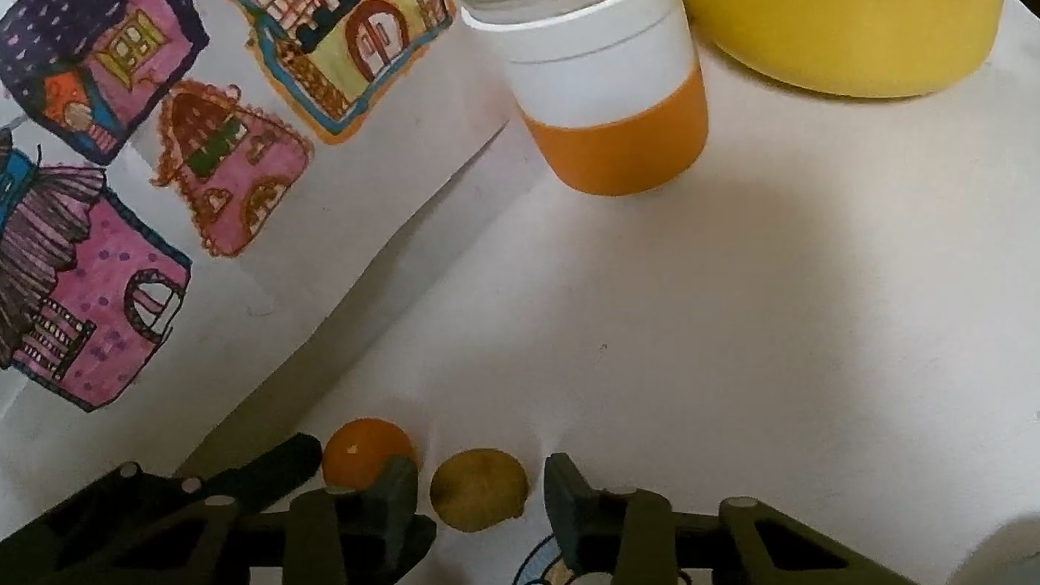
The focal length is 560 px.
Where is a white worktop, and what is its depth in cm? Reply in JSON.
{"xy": [806, 285], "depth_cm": 16.6}
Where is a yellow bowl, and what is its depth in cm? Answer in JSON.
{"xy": [843, 3], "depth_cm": 13.7}
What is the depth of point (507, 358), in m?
0.205
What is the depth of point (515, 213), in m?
0.246
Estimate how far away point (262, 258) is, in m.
0.181
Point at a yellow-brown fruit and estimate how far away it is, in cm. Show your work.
Pixel: (478, 489)
Edges: (431, 505), (526, 472)
Span in pixels = √((526 − 431)² + (505 − 472)²) = 101 px
Actual span ≈ 3.1 cm
Depth = focal length × actual span / span in pixels = 560 × 3.1 / 101 = 17.2 cm
